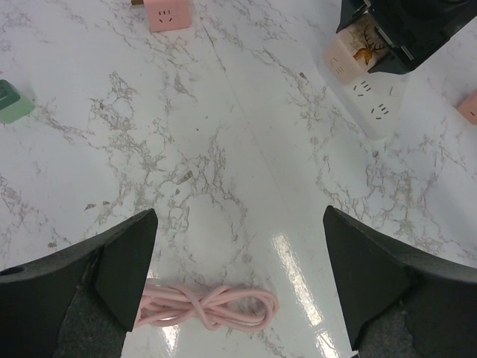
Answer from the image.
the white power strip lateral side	right
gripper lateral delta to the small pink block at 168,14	10.3 cm to the left
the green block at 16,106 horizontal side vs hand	left
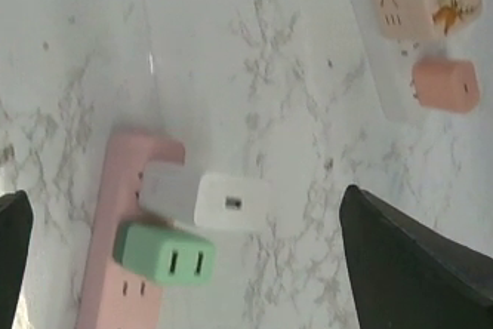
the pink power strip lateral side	left
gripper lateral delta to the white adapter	0.3 cm to the right
